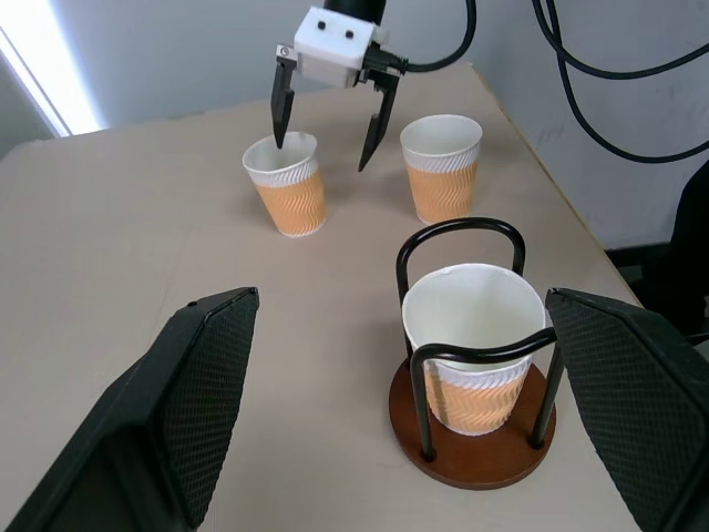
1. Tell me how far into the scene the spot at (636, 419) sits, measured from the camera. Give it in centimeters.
7.2
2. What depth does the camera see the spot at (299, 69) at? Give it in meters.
0.304
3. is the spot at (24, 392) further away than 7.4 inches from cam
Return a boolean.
True
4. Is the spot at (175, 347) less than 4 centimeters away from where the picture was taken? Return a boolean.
False
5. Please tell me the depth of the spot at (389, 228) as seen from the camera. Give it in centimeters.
42.5
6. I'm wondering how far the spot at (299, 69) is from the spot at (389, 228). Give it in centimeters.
17.3
